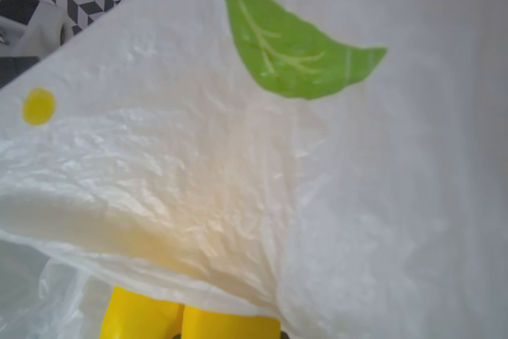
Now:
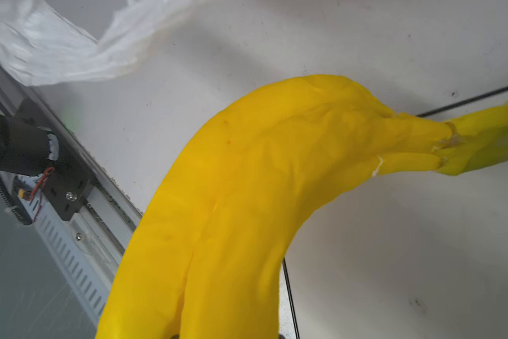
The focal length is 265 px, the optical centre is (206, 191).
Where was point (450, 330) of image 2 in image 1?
out of view
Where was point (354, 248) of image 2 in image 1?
out of view
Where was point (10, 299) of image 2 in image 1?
out of view
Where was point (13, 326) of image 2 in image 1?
out of view
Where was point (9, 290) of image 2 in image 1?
out of view
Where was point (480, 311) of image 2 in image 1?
out of view
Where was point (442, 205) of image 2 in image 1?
out of view
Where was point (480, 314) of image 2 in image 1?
out of view
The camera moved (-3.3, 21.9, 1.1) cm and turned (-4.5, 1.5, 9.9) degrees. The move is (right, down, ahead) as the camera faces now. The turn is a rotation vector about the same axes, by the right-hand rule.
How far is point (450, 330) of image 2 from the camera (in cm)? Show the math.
In image 1: out of view, so can't triangulate
Depth ≈ 17.5 cm
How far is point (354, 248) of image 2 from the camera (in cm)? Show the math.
In image 1: out of view, so can't triangulate
Depth ≈ 20.1 cm
